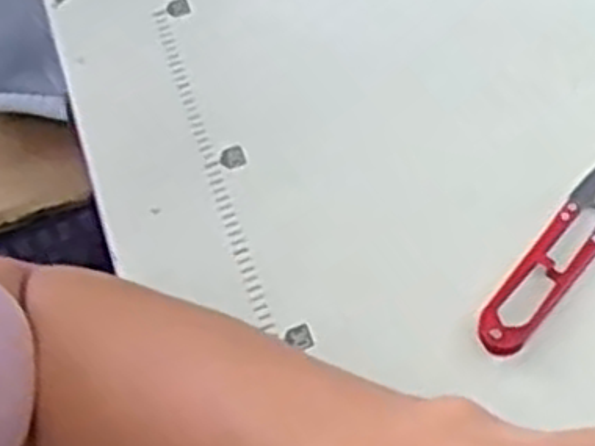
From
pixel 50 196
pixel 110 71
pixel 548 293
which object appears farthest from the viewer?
pixel 50 196

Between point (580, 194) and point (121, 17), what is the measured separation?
246mm

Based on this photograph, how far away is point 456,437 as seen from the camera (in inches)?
10.62

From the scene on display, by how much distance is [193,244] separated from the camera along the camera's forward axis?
66.6 cm

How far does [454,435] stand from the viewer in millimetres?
271

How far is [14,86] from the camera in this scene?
0.686m

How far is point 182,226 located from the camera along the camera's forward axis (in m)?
0.657

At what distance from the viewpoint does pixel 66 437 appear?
364 mm

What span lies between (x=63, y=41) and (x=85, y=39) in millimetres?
21

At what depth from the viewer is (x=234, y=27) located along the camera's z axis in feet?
1.894

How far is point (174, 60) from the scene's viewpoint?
22.94 inches

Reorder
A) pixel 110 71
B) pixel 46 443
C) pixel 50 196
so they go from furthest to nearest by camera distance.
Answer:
pixel 50 196 > pixel 110 71 > pixel 46 443

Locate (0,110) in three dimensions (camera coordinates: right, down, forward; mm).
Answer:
(-181, -69, 704)

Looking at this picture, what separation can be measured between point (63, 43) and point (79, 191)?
13.4cm

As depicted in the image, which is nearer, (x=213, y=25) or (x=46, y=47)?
(x=213, y=25)

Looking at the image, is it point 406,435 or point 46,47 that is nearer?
point 406,435

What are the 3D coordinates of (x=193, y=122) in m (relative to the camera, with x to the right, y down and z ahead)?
(-0.055, -0.053, 0.600)

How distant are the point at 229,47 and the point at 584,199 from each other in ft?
0.673

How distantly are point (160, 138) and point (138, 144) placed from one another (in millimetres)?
14

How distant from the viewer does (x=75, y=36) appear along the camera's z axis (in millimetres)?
583

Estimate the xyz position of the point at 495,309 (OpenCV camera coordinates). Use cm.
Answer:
(8.3, 3.6, 46.0)

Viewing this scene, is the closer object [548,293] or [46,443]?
[46,443]

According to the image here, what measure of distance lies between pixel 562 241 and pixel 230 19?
0.211m
